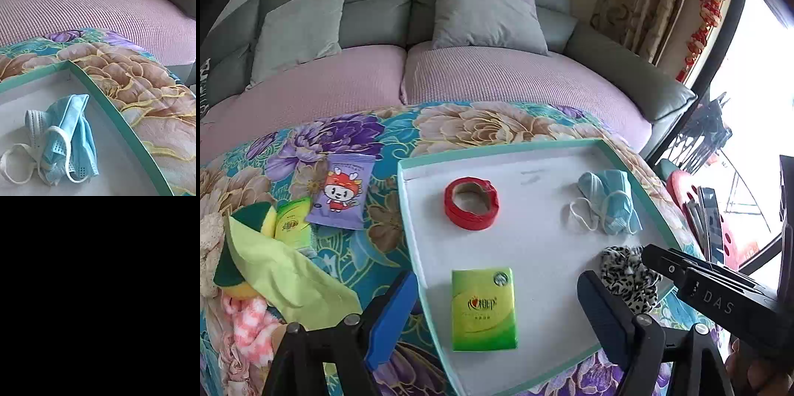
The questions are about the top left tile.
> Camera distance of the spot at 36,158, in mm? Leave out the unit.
195
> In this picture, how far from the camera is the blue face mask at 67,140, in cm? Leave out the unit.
17.7
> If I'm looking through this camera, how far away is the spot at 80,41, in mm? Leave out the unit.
377
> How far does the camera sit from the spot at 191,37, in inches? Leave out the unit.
25.0
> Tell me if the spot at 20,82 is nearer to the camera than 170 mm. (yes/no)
No
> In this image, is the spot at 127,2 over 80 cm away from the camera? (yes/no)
No
